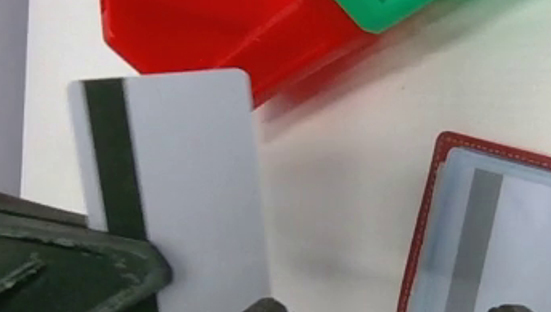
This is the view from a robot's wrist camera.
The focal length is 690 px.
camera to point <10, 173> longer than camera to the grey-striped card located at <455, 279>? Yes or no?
yes

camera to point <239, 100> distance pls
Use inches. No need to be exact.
Somewhere near 8 in.

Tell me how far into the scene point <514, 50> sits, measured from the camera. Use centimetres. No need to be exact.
Roughly 25 cm.

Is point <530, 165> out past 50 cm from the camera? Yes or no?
no

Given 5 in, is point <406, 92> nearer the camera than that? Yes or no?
no

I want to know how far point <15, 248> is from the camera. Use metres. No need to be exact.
Looks like 0.22 m.

